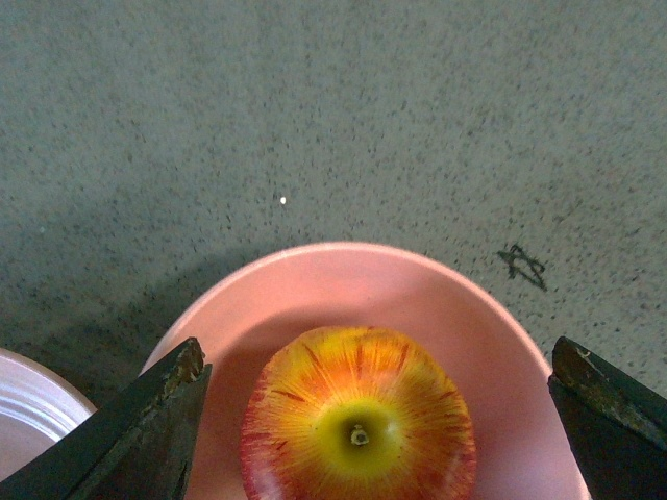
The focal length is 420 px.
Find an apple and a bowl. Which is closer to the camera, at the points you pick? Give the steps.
Apple: at (355, 417), depth ≈ 11.0 cm
Bowl: at (299, 289), depth ≈ 15.2 cm
Compare the depths: 11.0 < 15.2
Closer to the camera: apple
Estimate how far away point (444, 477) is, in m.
0.11
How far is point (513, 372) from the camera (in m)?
0.13
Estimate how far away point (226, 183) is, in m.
0.22
